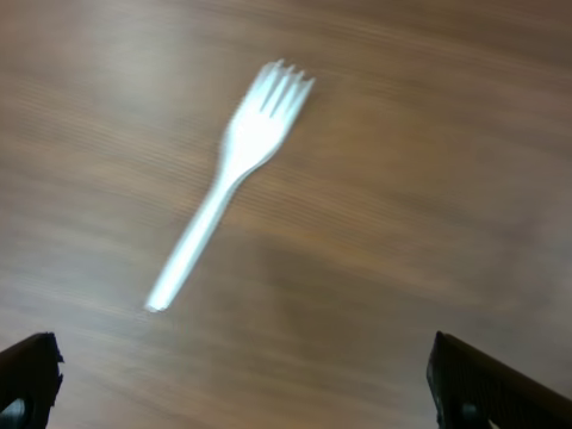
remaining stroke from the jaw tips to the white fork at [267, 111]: 15 cm
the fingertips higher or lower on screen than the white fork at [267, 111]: Lower
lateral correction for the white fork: Right
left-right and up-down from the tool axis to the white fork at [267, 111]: Right by 1 cm, up by 3 cm
